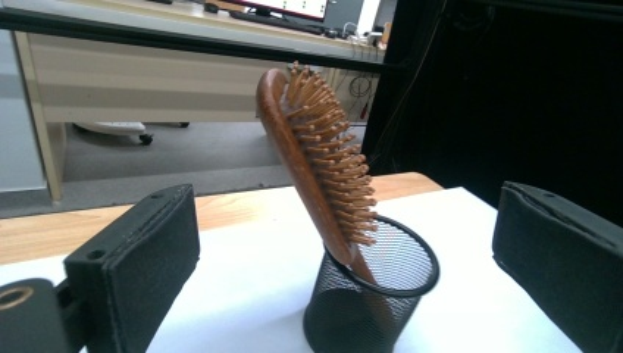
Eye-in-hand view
[INFO] range the point at <8, 183> to the hairbrush at <316, 161>: 1.443 m.
[INFO] closer to camera (the point at <260, 290> vs the point at <304, 15>): The point at <260, 290>.
[INFO] distance camera to the hairbrush at <316, 161>: 0.169 m.
[INFO] the point at <354, 216> distance from viewpoint: 0.187 m.
[INFO] camera range to the point at <8, 183>: 1.124 m.
